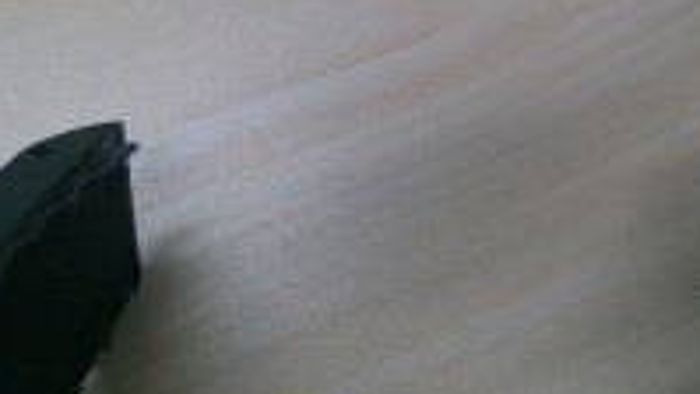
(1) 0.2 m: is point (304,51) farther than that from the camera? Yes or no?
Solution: No
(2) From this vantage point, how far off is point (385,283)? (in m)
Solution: Roughly 0.104 m
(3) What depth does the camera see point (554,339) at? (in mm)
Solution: Roughly 101 mm
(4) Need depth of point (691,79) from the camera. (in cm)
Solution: Roughly 11.5 cm
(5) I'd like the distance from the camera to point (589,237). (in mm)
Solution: Roughly 106 mm
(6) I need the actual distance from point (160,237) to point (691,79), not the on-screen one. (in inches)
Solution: Roughly 3.3 in
